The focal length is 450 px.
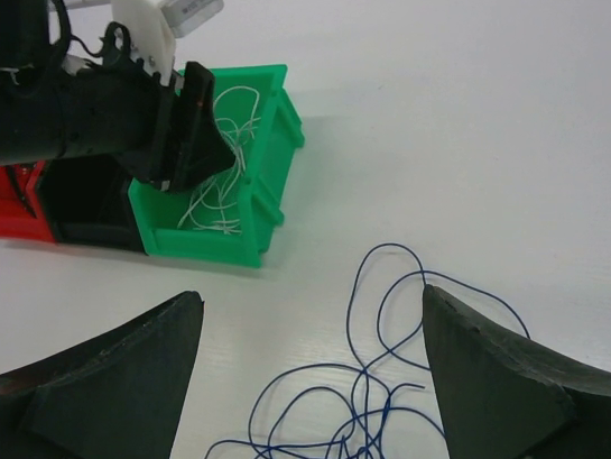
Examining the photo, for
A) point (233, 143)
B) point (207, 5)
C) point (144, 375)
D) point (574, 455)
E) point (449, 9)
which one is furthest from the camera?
point (449, 9)

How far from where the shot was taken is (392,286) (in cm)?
36.4

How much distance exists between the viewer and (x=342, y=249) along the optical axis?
396 mm

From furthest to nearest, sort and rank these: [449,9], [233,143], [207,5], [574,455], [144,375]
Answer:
[449,9]
[233,143]
[207,5]
[144,375]
[574,455]

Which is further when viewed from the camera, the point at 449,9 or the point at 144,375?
the point at 449,9

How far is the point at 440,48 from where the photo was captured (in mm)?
454

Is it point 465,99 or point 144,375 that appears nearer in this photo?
point 144,375

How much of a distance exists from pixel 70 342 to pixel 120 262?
94 mm

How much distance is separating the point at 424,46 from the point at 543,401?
1.513 feet

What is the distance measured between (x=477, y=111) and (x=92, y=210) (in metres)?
0.409

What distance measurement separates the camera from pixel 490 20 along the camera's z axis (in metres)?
0.447

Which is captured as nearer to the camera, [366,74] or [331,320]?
[331,320]

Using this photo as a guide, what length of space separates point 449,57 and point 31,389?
0.465m

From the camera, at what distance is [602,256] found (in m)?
0.320

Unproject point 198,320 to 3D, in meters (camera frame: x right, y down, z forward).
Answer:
(-0.035, 0.030, 0.147)

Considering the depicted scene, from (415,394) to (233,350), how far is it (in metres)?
0.160

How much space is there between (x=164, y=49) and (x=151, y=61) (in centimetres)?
1.8

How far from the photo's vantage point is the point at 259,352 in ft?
1.251

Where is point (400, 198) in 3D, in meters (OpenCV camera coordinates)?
(0.086, -0.028, 0.397)

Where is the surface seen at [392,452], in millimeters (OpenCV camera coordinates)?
(64, 162, 313)

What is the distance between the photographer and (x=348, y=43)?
50.1 centimetres

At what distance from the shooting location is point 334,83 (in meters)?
0.481

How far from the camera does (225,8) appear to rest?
1.972 ft
